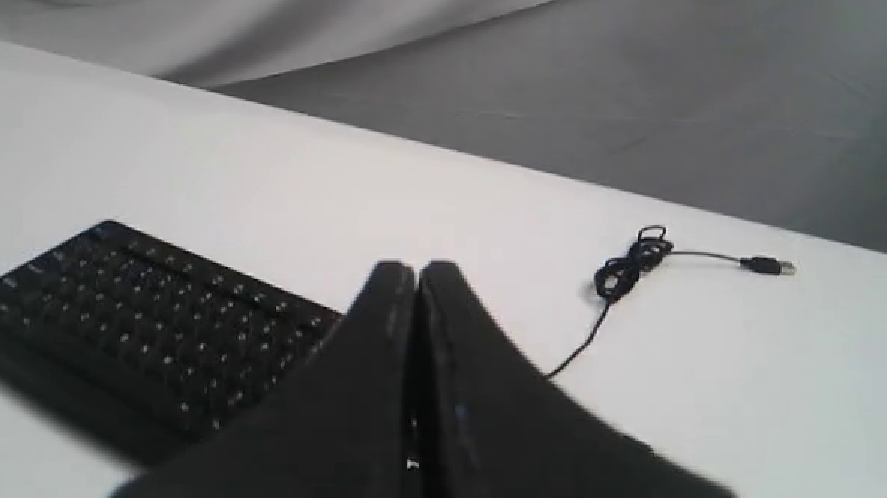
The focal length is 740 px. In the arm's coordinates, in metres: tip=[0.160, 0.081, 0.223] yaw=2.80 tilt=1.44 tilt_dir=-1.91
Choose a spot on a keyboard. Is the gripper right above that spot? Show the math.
Keyboard: at (138, 339)
Where the gripper would land: below the picture
Error right in the picture ≈ -0.161 m
Error up in the picture ≈ 0.267 m
Picture right, in the arm's axes = (cos(yaw), sin(yaw)) = (cos(2.80), sin(2.80)) = (-0.942, 0.335)
Picture up, in the arm's axes = (-sin(yaw), cos(yaw)) = (-0.335, -0.942)
Move = error right × picture right + error up × picture up = -0.161 × (-0.942, 0.335) + 0.267 × (-0.335, -0.942) = (0.062, -0.305) m
New position = tip + move = (0.160, 0.081) + (0.062, -0.305) = (0.222, -0.224) m
Distance to move = √(0.062² + (-0.305)²) = 0.311 m
Lined up (within 0.02 m)? 0.311 ≥ 0.02, so no
